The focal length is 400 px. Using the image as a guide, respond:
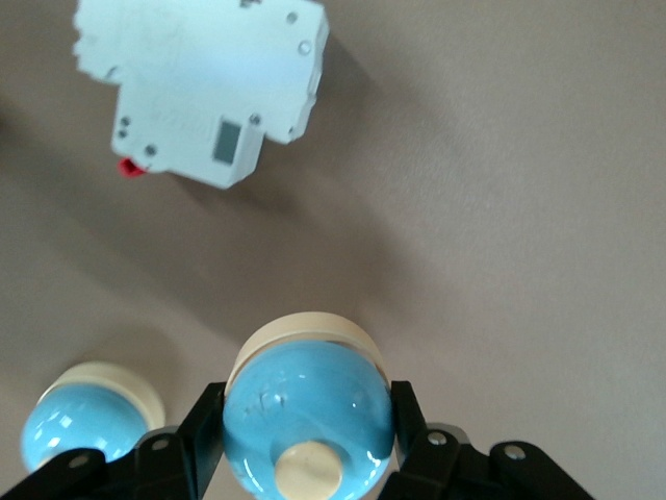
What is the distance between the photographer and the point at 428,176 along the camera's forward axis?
17.1 cm

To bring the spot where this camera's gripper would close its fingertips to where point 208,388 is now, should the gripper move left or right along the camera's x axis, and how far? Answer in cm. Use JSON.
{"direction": "left", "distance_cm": 3.6}

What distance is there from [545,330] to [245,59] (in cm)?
17.5

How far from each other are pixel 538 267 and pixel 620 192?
0.148 feet

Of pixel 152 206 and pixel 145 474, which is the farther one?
pixel 152 206

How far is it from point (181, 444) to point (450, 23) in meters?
0.170

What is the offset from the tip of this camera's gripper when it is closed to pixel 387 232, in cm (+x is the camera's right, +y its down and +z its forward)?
(3.4, -6.8, 1.6)

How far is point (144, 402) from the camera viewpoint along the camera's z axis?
211 millimetres

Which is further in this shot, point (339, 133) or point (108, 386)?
point (108, 386)

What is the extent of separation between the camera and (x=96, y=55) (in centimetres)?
13.2

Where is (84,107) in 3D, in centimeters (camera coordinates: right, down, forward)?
(-10.6, -6.1, 16.8)

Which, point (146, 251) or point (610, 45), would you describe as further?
point (146, 251)

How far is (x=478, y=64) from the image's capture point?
6.13 inches

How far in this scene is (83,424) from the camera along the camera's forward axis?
0.188m

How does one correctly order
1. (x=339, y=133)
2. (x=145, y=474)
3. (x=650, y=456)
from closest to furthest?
(x=145, y=474) → (x=339, y=133) → (x=650, y=456)

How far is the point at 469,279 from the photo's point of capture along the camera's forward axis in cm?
18.5

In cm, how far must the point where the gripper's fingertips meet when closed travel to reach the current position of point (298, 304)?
4.6

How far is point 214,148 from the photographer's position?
0.455 ft

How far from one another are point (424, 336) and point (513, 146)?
95 millimetres

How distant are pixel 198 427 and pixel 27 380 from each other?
0.158 meters

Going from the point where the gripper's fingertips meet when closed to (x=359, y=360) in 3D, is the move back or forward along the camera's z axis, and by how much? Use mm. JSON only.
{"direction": "back", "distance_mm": 34}

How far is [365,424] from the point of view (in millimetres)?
120

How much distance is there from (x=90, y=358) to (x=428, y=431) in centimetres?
18.3

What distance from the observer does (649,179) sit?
167 mm

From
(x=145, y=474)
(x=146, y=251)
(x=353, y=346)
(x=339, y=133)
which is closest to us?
(x=145, y=474)

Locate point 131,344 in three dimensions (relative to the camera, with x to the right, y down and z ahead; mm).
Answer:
(-105, 48, 206)

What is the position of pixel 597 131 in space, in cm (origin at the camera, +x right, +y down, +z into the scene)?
(10.6, -4.9, 16.2)
